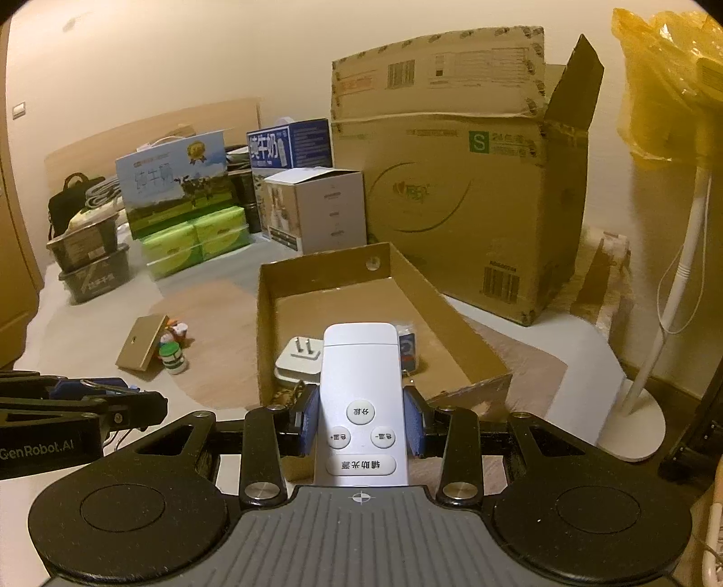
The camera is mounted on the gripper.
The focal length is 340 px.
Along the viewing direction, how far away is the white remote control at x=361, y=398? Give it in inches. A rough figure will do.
Estimated at 5 inches.
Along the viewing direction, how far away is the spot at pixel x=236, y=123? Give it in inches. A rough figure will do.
Estimated at 67 inches.
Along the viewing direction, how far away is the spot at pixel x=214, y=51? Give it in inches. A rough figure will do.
Estimated at 56 inches.
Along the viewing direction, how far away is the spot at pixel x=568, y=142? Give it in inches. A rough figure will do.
Estimated at 14 inches.
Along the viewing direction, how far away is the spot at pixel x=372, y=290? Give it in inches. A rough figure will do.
Estimated at 21 inches.
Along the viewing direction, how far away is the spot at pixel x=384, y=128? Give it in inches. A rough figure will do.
Estimated at 18 inches.
